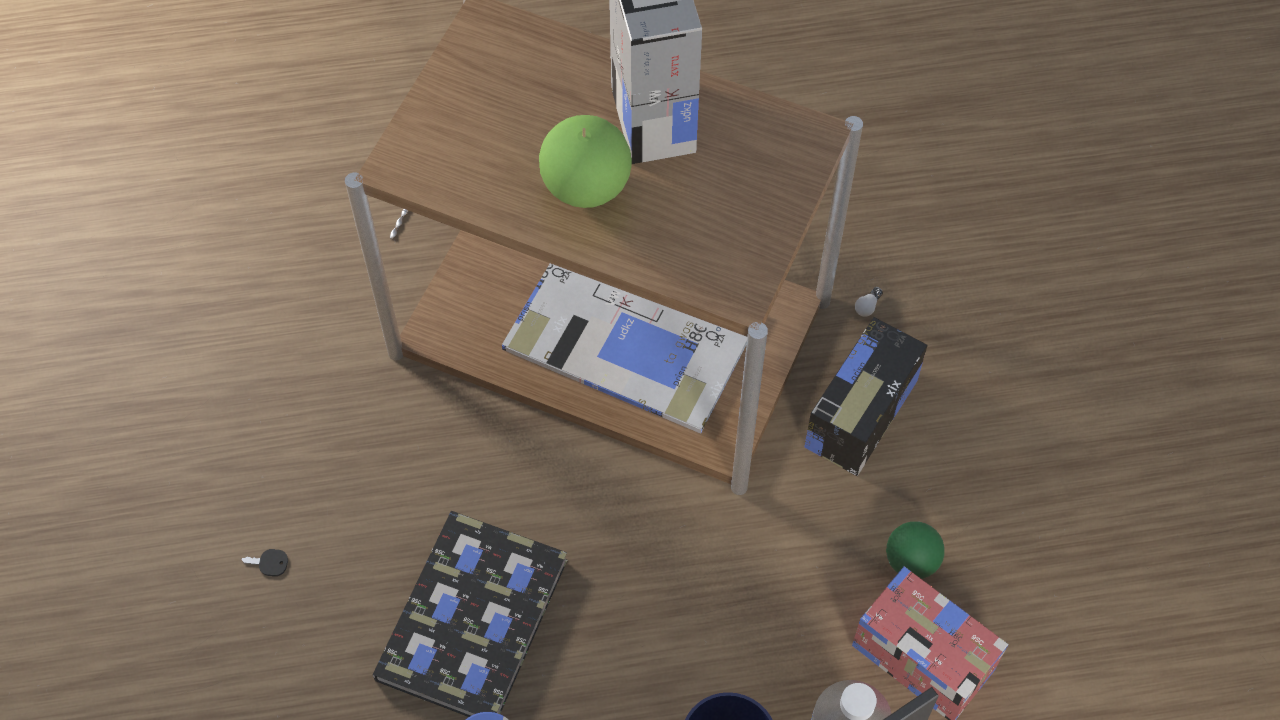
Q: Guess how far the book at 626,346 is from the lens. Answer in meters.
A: 1.85 metres.
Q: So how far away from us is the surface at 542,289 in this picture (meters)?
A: 1.89 metres.
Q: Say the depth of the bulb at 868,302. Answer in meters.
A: 1.89 metres.
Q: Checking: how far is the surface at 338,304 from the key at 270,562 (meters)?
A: 0.30 metres.
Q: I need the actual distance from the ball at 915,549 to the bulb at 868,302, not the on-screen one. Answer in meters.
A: 0.30 metres.
